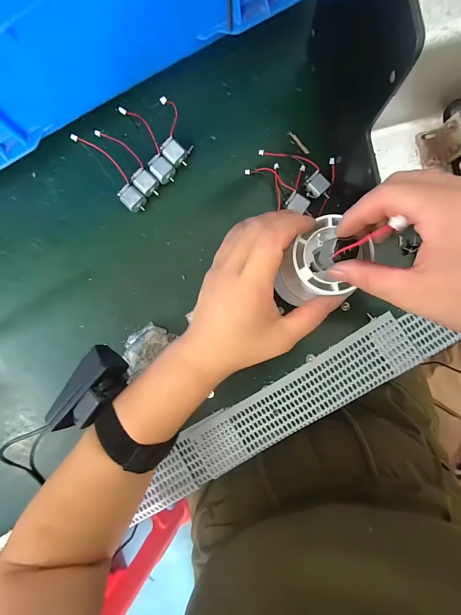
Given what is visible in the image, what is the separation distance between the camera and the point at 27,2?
0.17 metres

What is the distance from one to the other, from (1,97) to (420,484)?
0.51m

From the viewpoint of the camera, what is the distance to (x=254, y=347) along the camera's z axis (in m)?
0.20

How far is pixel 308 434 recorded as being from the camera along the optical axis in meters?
0.33

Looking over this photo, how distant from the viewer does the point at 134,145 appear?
0.953 ft

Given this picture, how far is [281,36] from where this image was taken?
27.4 centimetres

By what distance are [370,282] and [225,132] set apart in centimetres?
21.6

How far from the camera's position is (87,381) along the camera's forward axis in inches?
9.09

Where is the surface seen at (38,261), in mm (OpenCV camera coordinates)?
(-199, -47, 298)

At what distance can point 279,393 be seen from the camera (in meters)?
0.28

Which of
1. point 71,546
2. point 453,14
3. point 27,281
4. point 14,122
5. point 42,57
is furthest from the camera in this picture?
point 27,281

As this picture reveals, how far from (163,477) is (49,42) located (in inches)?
14.71

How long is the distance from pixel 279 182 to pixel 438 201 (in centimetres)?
16.8

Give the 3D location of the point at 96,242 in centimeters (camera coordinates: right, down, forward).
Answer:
(-13.9, -6.8, 29.9)

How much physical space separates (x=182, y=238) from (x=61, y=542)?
258 mm

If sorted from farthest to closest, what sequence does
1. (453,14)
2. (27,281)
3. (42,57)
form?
1. (27,281)
2. (42,57)
3. (453,14)

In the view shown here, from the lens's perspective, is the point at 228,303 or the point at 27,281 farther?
the point at 27,281

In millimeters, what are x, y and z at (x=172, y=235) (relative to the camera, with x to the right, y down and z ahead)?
(-58, -72, 289)

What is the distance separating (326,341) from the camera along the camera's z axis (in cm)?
27.7

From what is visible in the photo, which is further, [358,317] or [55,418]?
[358,317]

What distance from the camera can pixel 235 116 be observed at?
0.938ft

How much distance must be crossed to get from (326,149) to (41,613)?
0.41 meters

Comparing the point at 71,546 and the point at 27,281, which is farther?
the point at 27,281
